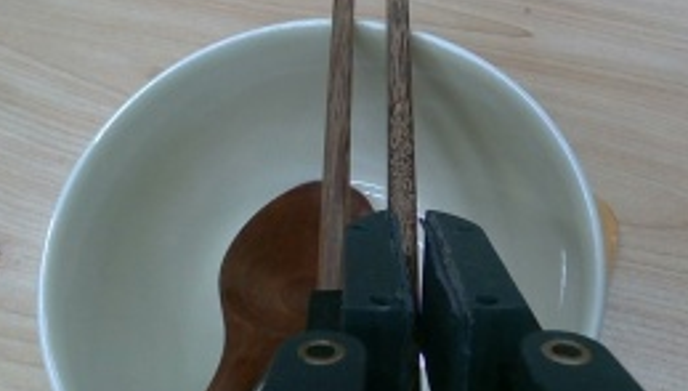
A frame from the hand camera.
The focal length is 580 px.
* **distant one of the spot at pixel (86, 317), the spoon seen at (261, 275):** The spoon seen at (261, 275)
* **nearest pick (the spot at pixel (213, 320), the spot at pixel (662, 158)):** The spot at pixel (213, 320)
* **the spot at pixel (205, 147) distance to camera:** 0.163 m
